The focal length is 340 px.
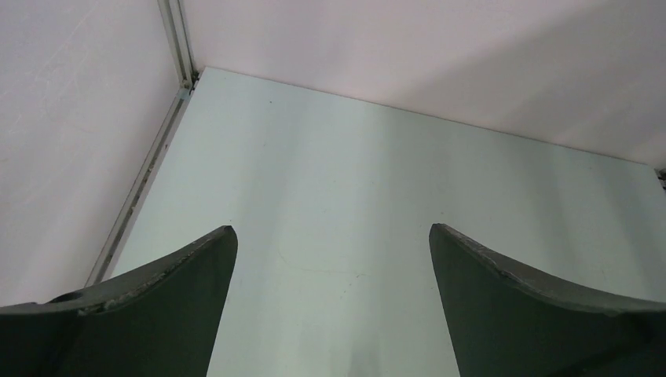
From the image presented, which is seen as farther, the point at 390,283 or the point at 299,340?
the point at 390,283

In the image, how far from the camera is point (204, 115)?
65.7 cm

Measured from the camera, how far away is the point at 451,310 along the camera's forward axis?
120 mm

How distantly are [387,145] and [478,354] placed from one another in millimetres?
631

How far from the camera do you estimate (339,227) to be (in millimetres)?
596

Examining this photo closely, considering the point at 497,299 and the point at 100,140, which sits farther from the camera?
the point at 100,140

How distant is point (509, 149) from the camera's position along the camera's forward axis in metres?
0.778

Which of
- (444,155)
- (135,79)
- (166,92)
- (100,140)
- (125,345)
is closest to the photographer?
(125,345)

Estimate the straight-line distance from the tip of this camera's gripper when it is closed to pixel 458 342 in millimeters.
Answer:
65

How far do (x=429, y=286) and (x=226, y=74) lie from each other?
1.929 feet

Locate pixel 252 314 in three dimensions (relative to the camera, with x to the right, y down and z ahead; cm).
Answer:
(-12.3, 18.6, 49.8)

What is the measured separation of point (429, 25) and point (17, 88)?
58.1cm

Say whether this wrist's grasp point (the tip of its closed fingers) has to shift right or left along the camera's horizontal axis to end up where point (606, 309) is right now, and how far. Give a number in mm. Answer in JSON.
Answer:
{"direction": "right", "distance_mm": 46}

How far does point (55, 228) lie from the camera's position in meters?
0.418

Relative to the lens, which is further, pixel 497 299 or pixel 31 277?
pixel 31 277

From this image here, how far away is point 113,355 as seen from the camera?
7.0 centimetres

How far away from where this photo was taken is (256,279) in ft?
1.721

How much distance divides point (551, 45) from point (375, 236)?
1.544ft

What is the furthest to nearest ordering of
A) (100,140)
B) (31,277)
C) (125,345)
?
(100,140)
(31,277)
(125,345)

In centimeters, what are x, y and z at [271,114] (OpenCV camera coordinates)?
(-13.1, -15.2, 69.0)

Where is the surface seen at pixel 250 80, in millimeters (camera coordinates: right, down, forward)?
(-184, -233, 726)

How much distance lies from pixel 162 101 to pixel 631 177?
3.531 ft

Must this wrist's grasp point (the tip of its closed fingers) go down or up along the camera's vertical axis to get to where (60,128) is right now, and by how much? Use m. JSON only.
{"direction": "up", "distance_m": 0.091}

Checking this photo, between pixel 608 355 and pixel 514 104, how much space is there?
789mm

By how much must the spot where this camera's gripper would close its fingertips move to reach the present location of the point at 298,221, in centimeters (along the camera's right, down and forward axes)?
(-6.2, 3.8, 43.6)

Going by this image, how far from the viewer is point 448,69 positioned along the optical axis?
26.44 inches

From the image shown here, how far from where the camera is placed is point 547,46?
607 mm
